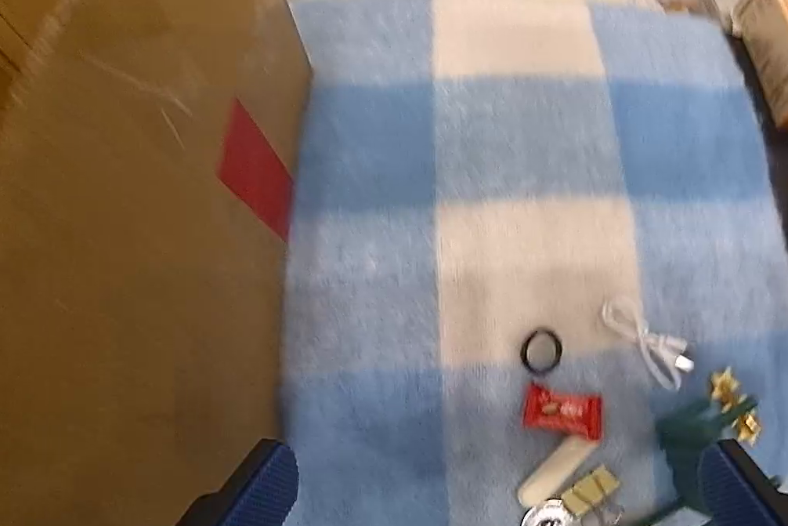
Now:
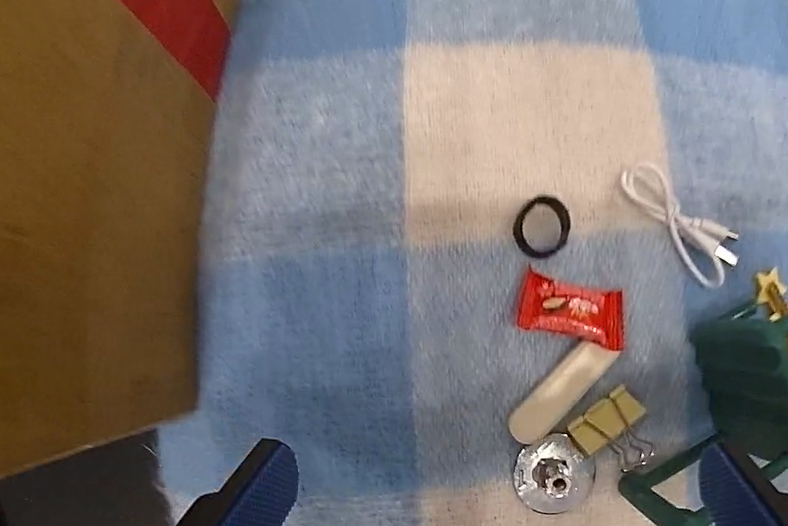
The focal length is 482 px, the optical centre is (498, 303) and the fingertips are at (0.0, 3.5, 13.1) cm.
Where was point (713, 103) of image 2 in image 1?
[680, 237]
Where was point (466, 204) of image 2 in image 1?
[486, 335]
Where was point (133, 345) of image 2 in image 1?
[245, 439]
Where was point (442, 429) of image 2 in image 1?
[467, 499]
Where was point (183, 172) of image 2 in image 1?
[268, 304]
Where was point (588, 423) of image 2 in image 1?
[576, 493]
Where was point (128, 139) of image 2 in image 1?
[237, 291]
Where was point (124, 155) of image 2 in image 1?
[236, 303]
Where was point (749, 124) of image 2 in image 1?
[711, 251]
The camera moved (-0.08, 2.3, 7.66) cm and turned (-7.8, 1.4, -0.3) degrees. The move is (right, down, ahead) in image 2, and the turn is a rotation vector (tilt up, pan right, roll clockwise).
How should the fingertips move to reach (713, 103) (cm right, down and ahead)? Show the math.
In image 1: (680, 237)
Lens distortion: too large to triangulate
Depth by eye ≈ 23.0 cm
Right of the camera ≈ 11.8 cm
Down from the camera ≈ -11.0 cm
From the fingertips = (right, down, depth) - fingertips = (11.8, -11.0, 23.0) - (0.0, 3.5, 13.1) = (11.8, -14.5, 9.9) cm
Would the fingertips close on that exact spot? no
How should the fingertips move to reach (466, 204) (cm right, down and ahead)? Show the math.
In image 1: (486, 335)
Lens distortion: small
With the camera's turn undone = (486, 335) rotated by (7.8, -1.4, 0.3) degrees = (474, 269)
Parallax in y = 269 - 204 = 65 px
Pixels from centre = 269 - 303 = -34 px
Depth = (focal length × move down - pixels from centre × move ahead) / parallax = (482 × 2.3 - (-34) × 7.66) / 65 = (1108.6 - (-260.44)) / 65 = 1369.04 / 65 = 21.1 cm
Right of the camera = (x - centre x) × depth / focal length = (466 - 498) × 21.1 / 482 = -1.4 cm
Down from the camera = (y - centre y) × depth / focal length = (204 - 303) × 21.1 / 482 = -4.3 cm
From the fingertips = (right, down, depth) - fingertips = (-1.4, -4.3, 21.1) - (0.0, 3.5, 13.1) = (-1.4, -7.8, 8.0) cm
Would the fingertips close on that exact spot? no
